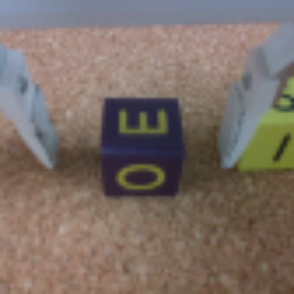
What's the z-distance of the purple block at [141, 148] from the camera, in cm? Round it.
16 centimeters
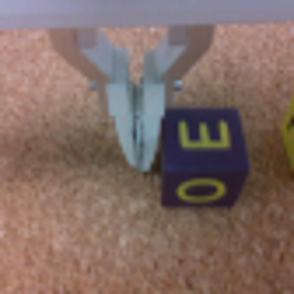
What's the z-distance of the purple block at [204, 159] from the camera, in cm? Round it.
15 centimeters
